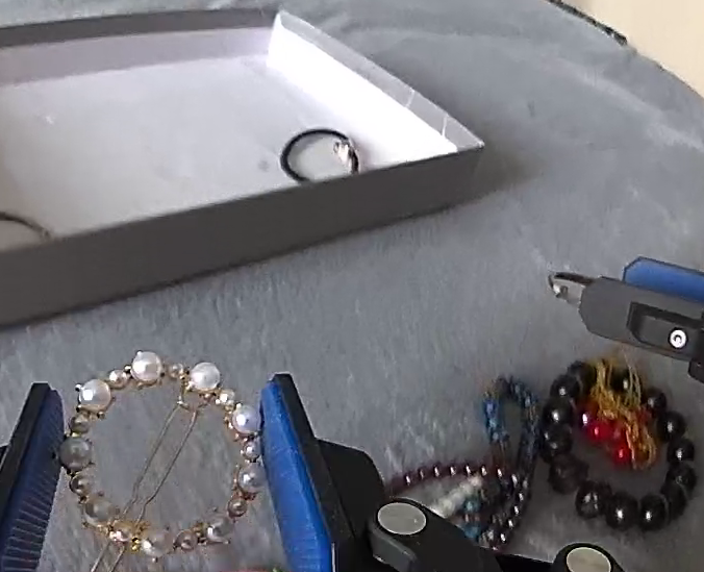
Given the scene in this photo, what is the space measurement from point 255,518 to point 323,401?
0.174 ft

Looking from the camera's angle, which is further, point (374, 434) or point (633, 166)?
point (633, 166)

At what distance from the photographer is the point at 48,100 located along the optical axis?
1.024 feet

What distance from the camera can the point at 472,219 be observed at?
0.347 m

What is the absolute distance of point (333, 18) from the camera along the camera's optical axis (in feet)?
1.890

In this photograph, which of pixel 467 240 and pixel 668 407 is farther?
pixel 467 240

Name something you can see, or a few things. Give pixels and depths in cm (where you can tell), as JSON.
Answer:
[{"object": "round pearl hair clip", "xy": [153, 461]}, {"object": "shallow grey box", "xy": [165, 264], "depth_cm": 22.6}]

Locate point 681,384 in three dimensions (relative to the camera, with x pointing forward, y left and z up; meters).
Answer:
(0.292, -0.170, -0.050)

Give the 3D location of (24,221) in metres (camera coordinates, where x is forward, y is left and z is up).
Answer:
(0.235, 0.132, 0.026)

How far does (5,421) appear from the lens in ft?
0.556

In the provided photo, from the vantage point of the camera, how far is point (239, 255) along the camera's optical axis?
0.252 m

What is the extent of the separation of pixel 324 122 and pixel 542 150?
178 mm

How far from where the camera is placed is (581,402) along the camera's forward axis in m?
0.256

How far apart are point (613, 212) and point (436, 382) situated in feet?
0.798

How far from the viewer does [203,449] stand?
188 millimetres

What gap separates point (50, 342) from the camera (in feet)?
0.651

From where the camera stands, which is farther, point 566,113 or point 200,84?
point 566,113

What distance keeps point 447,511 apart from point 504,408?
5.9cm
